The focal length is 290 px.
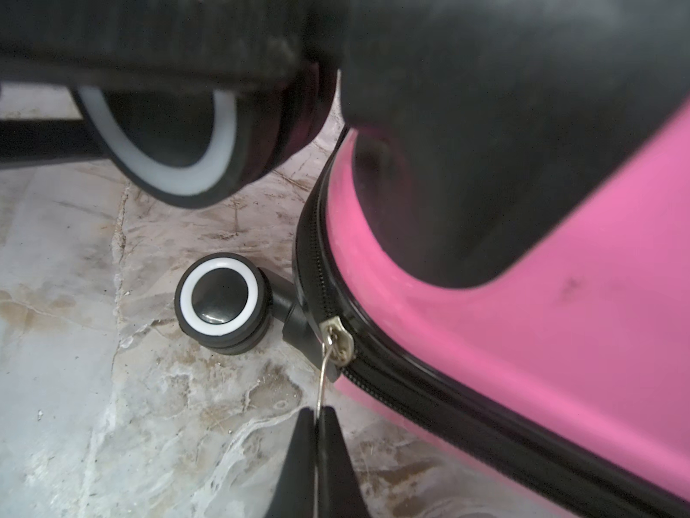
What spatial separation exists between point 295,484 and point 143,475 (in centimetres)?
15.8

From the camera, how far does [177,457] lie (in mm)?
165

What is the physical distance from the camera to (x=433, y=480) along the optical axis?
191 millimetres

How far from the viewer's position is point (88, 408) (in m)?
0.166

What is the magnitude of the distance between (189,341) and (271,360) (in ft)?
0.196

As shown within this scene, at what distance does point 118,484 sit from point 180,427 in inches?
1.52

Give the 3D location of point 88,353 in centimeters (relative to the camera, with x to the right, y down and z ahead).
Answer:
(-17.4, 5.9, 18.0)

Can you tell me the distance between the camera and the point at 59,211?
223 mm

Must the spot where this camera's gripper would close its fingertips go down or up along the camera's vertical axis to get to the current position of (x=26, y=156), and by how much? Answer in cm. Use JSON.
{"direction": "up", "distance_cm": 7.6}

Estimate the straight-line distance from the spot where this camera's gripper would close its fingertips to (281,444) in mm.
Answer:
109

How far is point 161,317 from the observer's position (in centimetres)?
20.1

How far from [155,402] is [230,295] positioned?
0.275ft

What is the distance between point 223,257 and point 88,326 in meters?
0.113

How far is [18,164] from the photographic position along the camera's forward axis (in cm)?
6.9

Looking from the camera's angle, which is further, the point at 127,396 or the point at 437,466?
the point at 437,466

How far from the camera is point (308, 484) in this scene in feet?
0.210

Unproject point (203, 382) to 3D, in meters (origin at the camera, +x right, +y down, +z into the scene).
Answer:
(-0.096, 0.078, 0.187)

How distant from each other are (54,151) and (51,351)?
0.177m

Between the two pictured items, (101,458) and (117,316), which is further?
(117,316)

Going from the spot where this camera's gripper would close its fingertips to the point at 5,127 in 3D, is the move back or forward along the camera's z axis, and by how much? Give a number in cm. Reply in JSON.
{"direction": "back", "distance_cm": 2.9}

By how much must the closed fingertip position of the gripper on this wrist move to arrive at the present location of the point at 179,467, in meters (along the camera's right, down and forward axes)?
(-0.090, 0.065, 0.068)

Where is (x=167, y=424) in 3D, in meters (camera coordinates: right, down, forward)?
(-0.112, 0.096, 0.172)

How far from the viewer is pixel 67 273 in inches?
7.92

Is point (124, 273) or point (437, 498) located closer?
point (437, 498)

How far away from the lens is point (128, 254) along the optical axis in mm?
219
